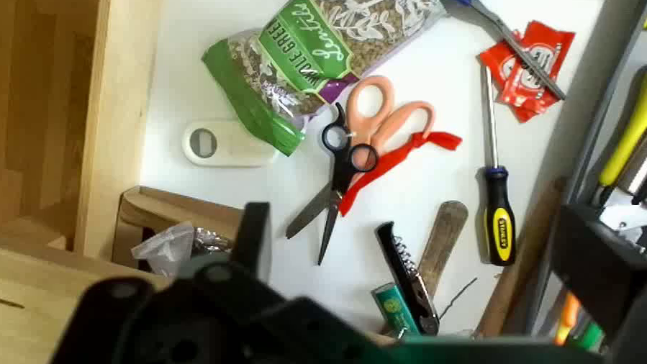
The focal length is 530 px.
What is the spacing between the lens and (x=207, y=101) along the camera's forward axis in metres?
0.544

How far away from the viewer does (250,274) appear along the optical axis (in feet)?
0.389

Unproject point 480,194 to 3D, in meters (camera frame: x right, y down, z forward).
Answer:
(0.155, 0.012, 0.527)

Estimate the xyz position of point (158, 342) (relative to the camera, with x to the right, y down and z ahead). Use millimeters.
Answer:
(-34, 33, 110)

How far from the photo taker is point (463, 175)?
525 millimetres

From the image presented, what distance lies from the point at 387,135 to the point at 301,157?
0.090 meters

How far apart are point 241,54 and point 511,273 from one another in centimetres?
33.8

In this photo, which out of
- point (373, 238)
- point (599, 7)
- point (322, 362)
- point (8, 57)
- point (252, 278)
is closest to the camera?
point (322, 362)

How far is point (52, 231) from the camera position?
49.8cm

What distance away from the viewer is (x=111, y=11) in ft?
1.460

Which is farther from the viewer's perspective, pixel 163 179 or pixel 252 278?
pixel 163 179

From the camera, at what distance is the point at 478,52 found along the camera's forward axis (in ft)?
1.627

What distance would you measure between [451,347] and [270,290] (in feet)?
0.122

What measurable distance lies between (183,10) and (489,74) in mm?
310

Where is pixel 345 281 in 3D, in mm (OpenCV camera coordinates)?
(23, 106, 565)

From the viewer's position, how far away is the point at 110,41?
453mm

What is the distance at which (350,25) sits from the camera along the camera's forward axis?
476 mm

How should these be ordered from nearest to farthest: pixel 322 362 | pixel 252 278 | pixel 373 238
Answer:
pixel 322 362, pixel 252 278, pixel 373 238

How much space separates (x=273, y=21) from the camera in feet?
1.613

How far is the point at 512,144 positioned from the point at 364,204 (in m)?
0.155

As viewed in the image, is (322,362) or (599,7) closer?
(322,362)

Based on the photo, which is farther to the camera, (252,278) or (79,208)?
(79,208)

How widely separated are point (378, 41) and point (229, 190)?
0.219m
